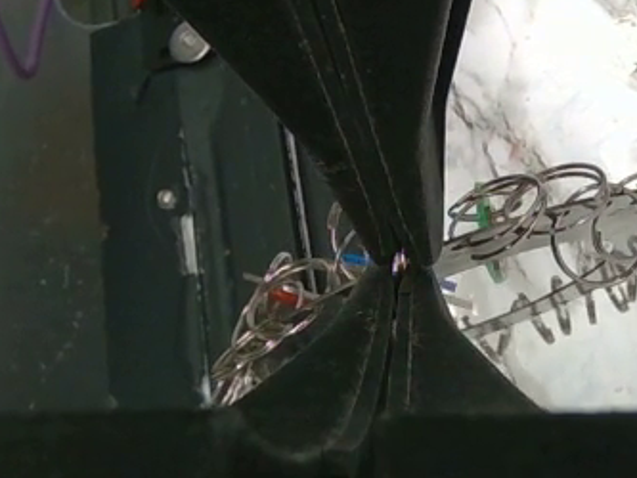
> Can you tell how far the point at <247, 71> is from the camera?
approx. 96 millimeters
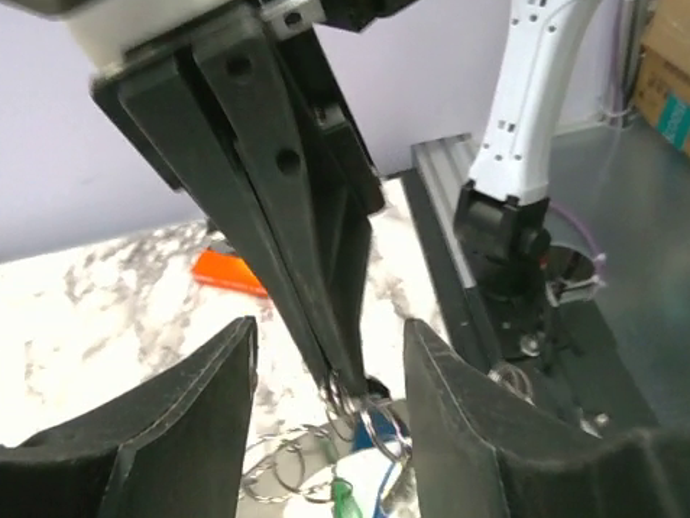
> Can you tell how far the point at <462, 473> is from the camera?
approx. 74 millimeters
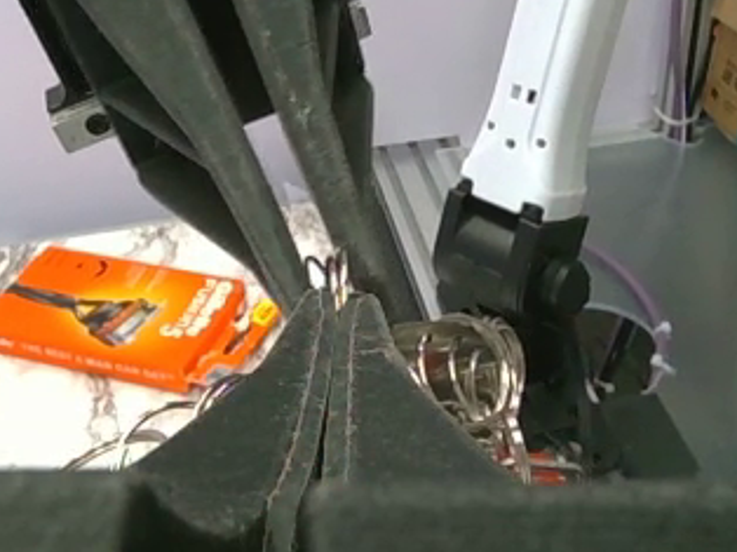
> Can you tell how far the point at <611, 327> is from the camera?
approx. 654 millimeters
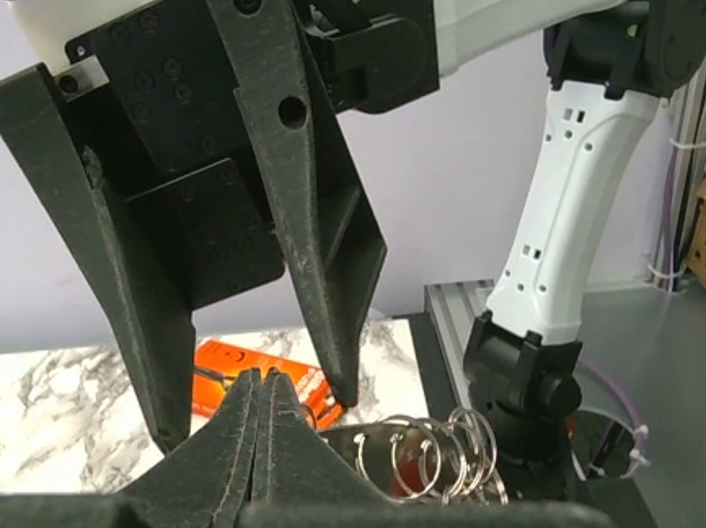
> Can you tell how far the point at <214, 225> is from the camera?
approx. 220 millimeters
